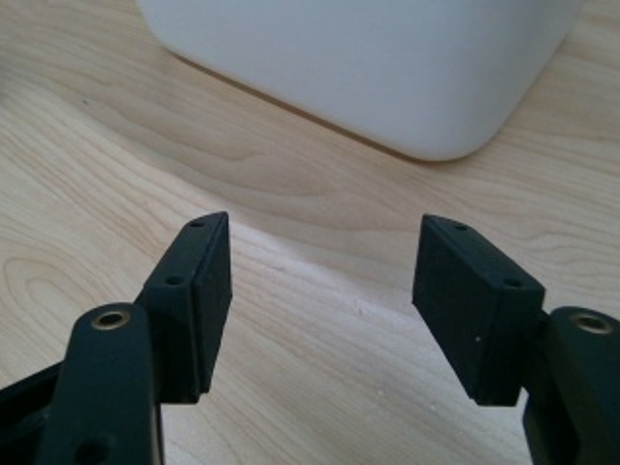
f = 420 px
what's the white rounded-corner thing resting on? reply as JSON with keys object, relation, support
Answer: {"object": "white rounded-corner container", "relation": "on", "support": "wood-grain surface"}
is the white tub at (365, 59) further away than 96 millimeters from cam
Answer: Yes
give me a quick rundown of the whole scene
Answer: A black two-finger gripper is open over a light wood-grain surface. A white object with rounded corners, probably a tub or bin, sits at the top of the frame and is cut off by the edge. There's nothing between the fingers.
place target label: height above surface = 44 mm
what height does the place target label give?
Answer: The label gives a height of 44 mm above the surface.
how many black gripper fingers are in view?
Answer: two fingers
